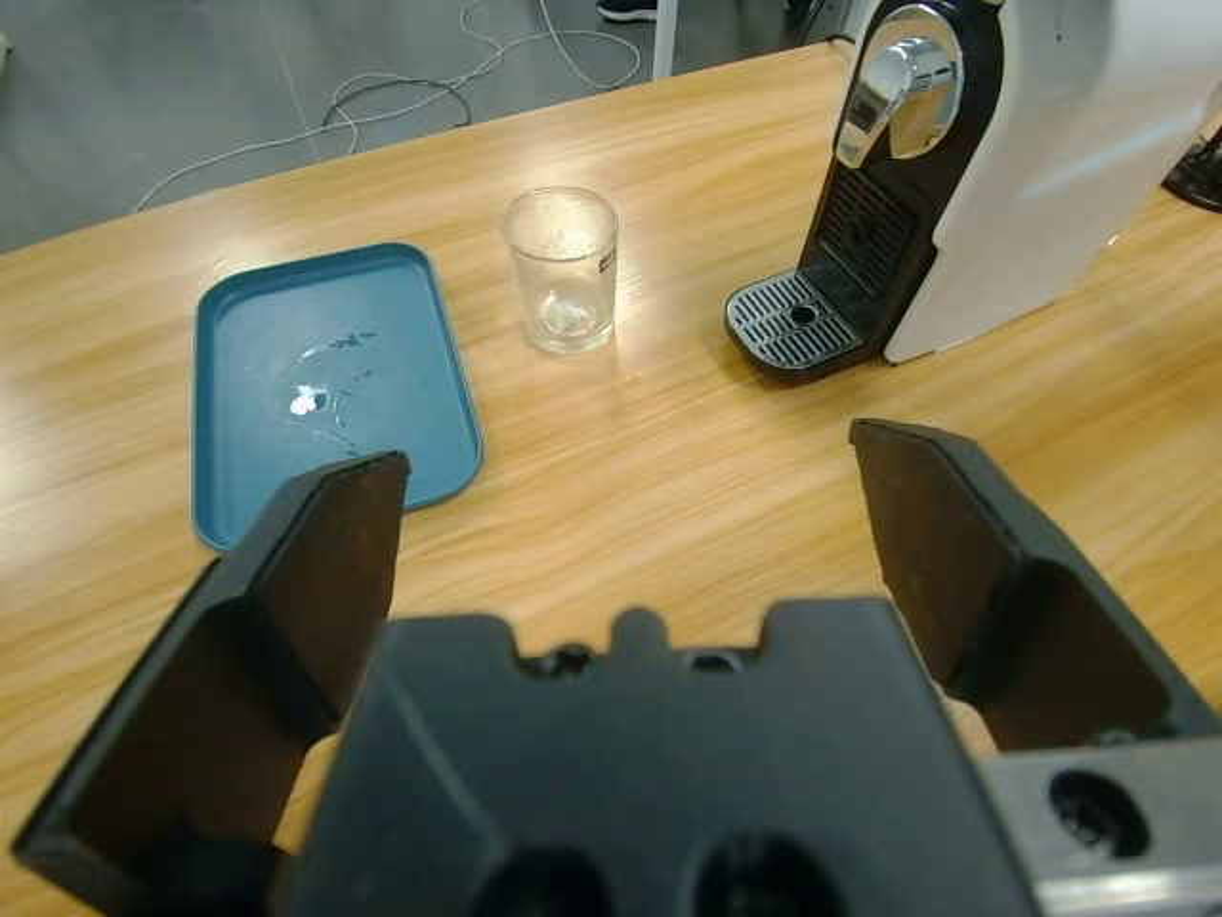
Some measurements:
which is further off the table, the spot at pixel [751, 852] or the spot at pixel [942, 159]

the spot at pixel [751, 852]

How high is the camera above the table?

0.313 metres

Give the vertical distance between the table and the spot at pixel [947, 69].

0.182 metres

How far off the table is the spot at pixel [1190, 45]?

0.192 metres

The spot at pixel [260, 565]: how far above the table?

0.241 metres

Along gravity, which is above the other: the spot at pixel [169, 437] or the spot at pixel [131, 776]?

the spot at pixel [131, 776]

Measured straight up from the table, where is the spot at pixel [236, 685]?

0.236 metres

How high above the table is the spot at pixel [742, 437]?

0.000 metres

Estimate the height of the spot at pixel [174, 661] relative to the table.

0.247 metres

